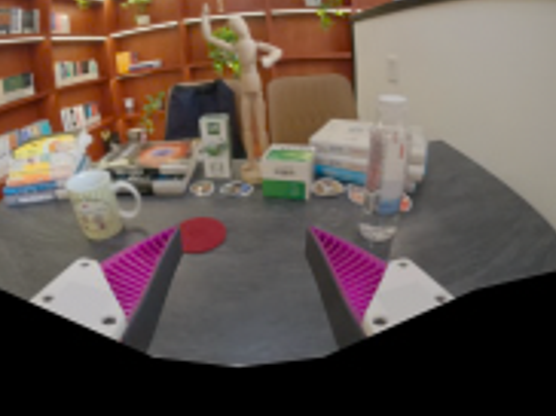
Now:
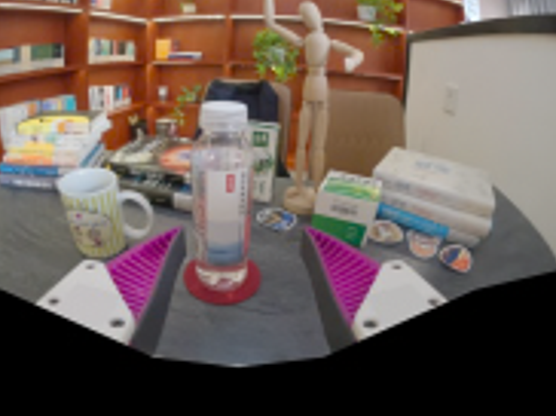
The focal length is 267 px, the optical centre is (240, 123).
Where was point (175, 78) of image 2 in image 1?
[139, 88]
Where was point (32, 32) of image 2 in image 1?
[1, 66]
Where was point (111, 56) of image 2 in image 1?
[76, 77]
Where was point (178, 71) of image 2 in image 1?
[141, 81]
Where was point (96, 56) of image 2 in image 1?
[62, 79]
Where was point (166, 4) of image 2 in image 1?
[121, 19]
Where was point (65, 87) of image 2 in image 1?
[39, 113]
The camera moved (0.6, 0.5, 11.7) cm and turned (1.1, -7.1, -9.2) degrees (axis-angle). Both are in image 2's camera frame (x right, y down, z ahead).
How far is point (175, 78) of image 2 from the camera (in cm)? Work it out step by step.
Same point in image 1: (139, 88)
Lens distortion: small
Corrected for the turn = (139, 88) rotated by (-1.1, 7.1, 9.2) degrees = (182, 82)
Disparity in x = 182 - 175 = 7 px, too small to triangulate
Depth by eye ≈ 259.3 cm
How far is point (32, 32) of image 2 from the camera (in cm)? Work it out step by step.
Same point in image 1: (1, 66)
Lens distortion: too large to triangulate
Depth by eye ≈ 129.3 cm
